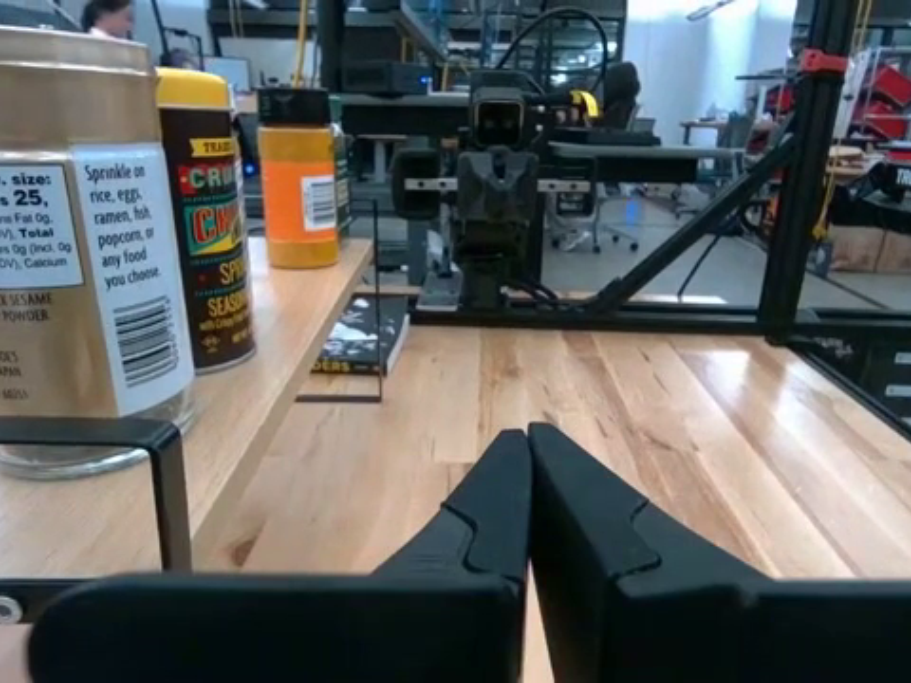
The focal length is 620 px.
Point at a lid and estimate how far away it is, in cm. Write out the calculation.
Location: (291, 105)
Opposite edges: (258, 105), (328, 107)
Size in pixels = √((328 - 258)² + (107 - 105)²) = 70 px
Real size ≈ 4.4 cm
Depth = focal length × real size / size in pixels = 620 × 4.4 / 70 = 39.0 cm
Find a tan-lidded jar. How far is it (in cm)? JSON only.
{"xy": [18, 105], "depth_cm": 14.1}
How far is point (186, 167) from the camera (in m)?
0.22
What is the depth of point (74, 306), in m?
0.16
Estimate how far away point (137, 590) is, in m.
0.04
